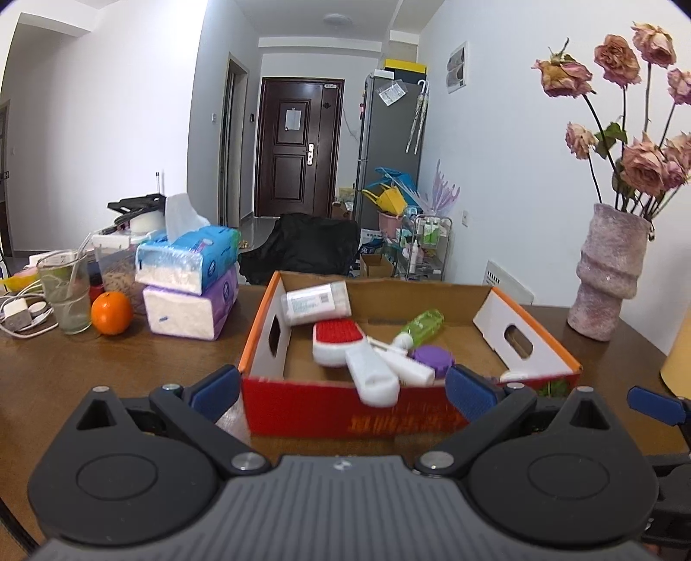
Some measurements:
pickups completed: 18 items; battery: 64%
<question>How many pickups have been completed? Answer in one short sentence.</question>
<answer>18 items have been picked up.</answer>
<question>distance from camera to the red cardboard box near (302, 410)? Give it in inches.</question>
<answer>9.5 inches</answer>
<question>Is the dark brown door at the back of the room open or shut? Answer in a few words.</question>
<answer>It is shut.</answer>
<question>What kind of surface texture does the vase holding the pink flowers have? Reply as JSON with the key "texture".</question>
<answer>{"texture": "rough"}</answer>
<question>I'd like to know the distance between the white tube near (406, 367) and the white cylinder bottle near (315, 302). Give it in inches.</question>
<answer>5.2 inches</answer>
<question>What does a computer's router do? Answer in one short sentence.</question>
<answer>A router passes data between networks, such as a home network and the internet.</answer>
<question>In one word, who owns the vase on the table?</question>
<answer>I can't tell who owns it, because a photo doesn't show that.</answer>
